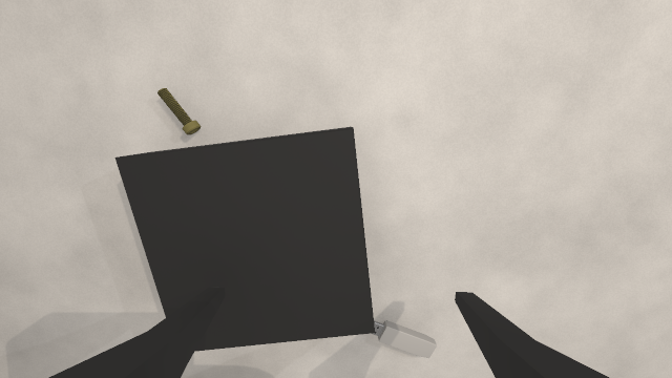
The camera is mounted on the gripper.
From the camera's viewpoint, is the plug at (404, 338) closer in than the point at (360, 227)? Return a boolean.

False

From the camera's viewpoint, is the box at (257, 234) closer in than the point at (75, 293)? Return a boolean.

True

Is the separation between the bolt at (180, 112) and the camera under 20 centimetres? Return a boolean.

True

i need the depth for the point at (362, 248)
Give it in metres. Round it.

0.12 metres or so.

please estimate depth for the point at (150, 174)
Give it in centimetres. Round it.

Approximately 12 centimetres.

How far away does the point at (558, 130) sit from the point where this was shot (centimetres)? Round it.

Estimated at 13 centimetres.

